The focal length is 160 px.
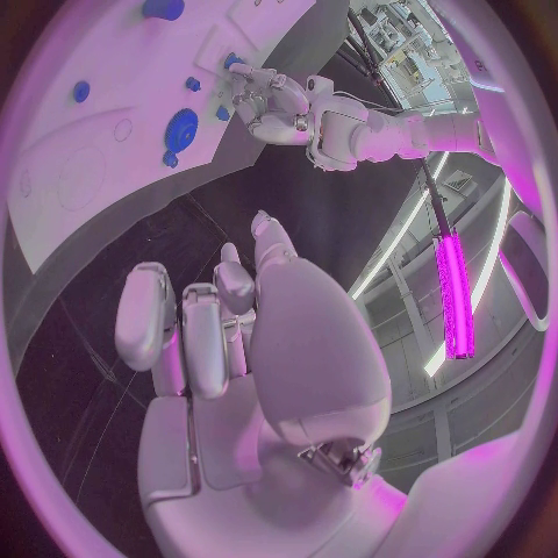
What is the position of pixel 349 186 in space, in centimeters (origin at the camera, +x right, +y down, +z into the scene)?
(55.6, -54.2, 100.9)

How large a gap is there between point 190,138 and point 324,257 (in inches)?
45.98

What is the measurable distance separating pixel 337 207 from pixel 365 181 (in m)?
0.294

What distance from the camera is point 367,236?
1191mm

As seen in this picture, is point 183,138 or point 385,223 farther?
point 385,223

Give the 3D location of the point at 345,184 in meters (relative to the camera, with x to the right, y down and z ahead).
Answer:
(0.523, -0.548, 0.998)

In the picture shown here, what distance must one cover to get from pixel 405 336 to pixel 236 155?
3013 millimetres

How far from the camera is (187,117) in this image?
165mm

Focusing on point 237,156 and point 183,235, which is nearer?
point 237,156

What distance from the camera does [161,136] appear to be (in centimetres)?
15.6

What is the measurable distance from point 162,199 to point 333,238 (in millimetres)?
1153

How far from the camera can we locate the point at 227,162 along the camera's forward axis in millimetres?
443

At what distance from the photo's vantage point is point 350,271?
1.322 meters

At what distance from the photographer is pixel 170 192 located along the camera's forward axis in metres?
0.278

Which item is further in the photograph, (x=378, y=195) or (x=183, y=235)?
(x=378, y=195)

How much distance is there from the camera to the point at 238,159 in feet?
1.694

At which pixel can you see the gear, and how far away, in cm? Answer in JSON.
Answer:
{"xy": [180, 123], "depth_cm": 16.2}

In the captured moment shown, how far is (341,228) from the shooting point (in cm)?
114.4
